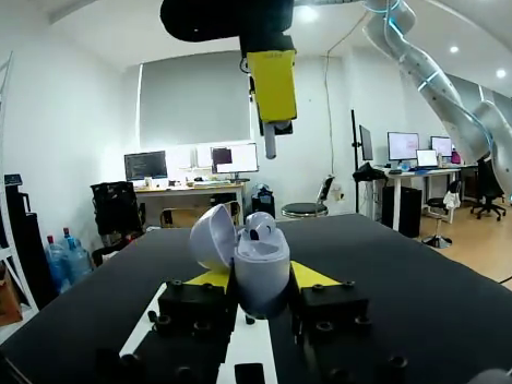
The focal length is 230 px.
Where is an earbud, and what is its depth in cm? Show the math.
Position in the image: (259, 226)
Edges: (245, 226), (275, 226)
Apparent span = 275 − 245 = 30 px
Actual span ≈ 1.4 cm
Distance = focal length × actual span / apparent span = 230 × 1.4 / 30 = 10.7 cm
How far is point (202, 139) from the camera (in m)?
2.82
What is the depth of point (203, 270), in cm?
38.7
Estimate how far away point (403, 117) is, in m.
2.76
